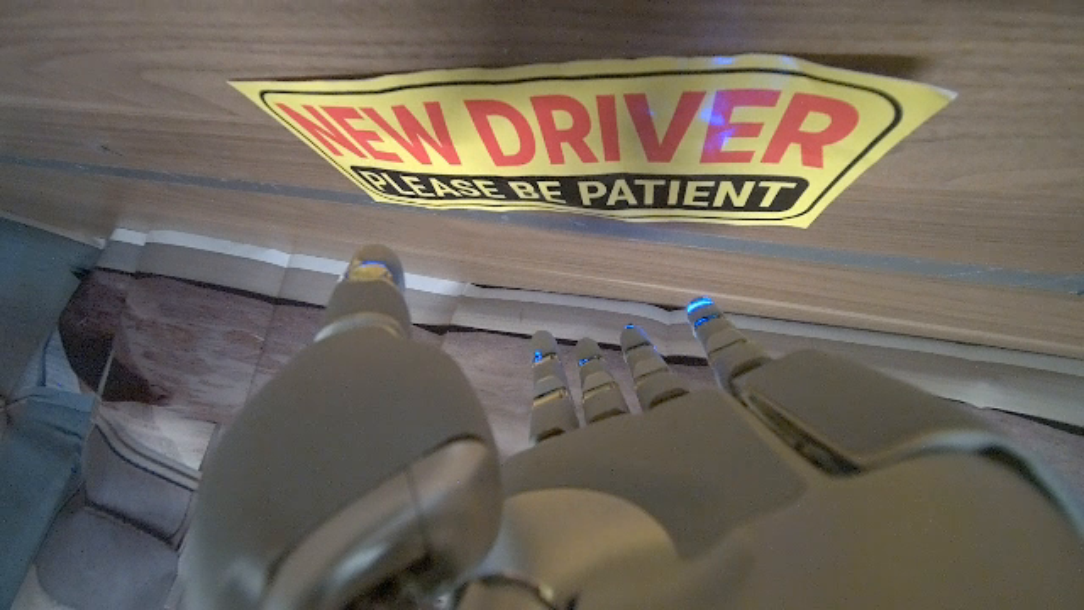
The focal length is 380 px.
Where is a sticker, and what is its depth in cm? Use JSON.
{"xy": [732, 141], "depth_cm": 14.5}
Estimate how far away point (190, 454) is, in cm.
42.6
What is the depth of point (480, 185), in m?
0.208
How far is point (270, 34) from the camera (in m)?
0.139
